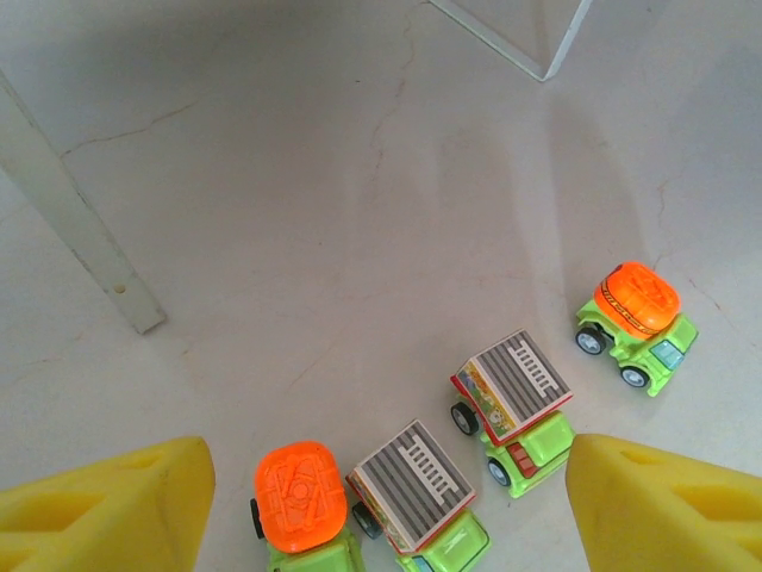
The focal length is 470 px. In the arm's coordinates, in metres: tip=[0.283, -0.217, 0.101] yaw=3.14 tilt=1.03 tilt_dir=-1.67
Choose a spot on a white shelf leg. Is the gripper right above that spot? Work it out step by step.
White shelf leg: at (73, 221)
Going straight down, the gripper lands at: (363, 500)
Gap right in the image ~ -0.086 m
Gap up in the image ~ 0.065 m
Image right, in the arm's axes = (cos(yaw), sin(yaw)) = (cos(3.14), sin(3.14)) = (-1.000, 0.002)
Image up, in the arm's axes = (-sin(yaw), cos(yaw)) = (-0.002, -1.000)
Move = gap right * image right + gap up * image up = -0.086 * (-1.000, 0.002) + 0.065 * (-0.002, -1.000) = (0.086, -0.065) m
New position = tip + move = (0.283, -0.217) + (0.086, -0.065) = (0.369, -0.282) m
Length of the move = sqrt(0.086**2 + (-0.065)**2) = 0.108 m
Lined up (within 0.02 m)? 0.108 >= 0.02, so no
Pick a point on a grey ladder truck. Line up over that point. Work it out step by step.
Grey ladder truck: at (417, 486)
Going straight down, the gripper lands at: (363, 500)
Gap right in the image ~ 0.015 m
Gap up in the image ~ 0.004 m
Image right, in the arm's axes = (cos(yaw), sin(yaw)) = (cos(3.14), sin(3.14)) = (-1.000, 0.002)
Image up, in the arm's axes = (-sin(yaw), cos(yaw)) = (-0.002, -1.000)
Move = gap right * image right + gap up * image up = 0.015 * (-1.000, 0.002) + 0.004 * (-0.002, -1.000) = (-0.015, -0.004) m
New position = tip + move = (0.283, -0.217) + (-0.015, -0.004) = (0.268, -0.221) m
Length of the move = sqrt((-0.015)**2 + (-0.004)**2) = 0.016 m
Lined up before moving (within 0.02 m)? 0.016 < 0.02, so yes
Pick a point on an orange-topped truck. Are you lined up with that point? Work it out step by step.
Orange-topped truck: at (638, 306)
Going straight down, the gripper lands at: (363, 500)
Gap right in the image ~ 0.108 m
Gap up in the image ~ 0.071 m
Image right, in the arm's axes = (cos(yaw), sin(yaw)) = (cos(3.14), sin(3.14)) = (-1.000, 0.002)
Image up, in the arm's axes = (-sin(yaw), cos(yaw)) = (-0.002, -1.000)
Move = gap right * image right + gap up * image up = 0.108 * (-1.000, 0.002) + 0.071 * (-0.002, -1.000) = (-0.108, -0.071) m
New position = tip + move = (0.283, -0.217) + (-0.108, -0.071) = (0.175, -0.288) m
Length of the move = sqrt((-0.108)**2 + (-0.071)**2) = 0.129 m
Lined up (within 0.02 m)? 0.129 >= 0.02, so no
